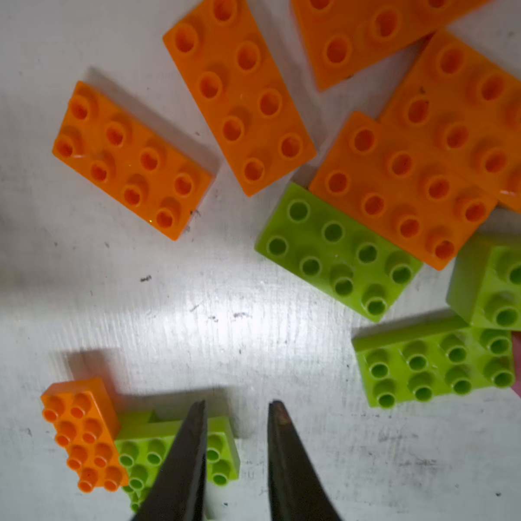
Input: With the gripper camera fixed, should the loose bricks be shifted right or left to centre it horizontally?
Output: left
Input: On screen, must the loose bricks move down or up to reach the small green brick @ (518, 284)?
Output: down
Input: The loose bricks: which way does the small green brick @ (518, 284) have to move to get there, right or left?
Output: left
